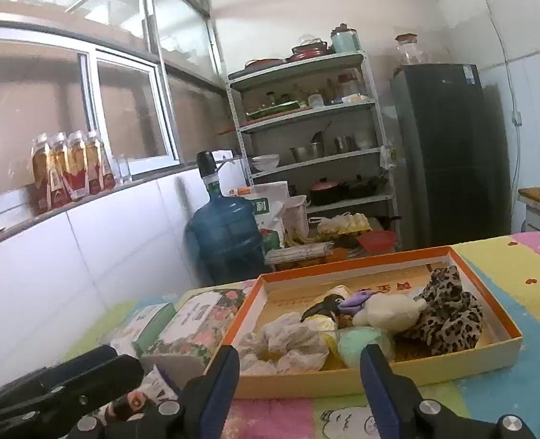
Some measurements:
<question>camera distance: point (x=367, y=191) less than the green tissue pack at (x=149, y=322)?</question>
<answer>No</answer>
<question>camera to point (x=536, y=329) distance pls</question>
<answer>192 mm</answer>
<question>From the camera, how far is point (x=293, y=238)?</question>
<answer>1563 mm</answer>
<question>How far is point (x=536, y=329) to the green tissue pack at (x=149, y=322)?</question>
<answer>447 mm</answer>
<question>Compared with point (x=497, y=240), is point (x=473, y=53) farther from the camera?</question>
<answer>Yes</answer>
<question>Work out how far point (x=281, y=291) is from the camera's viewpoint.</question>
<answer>444 mm</answer>
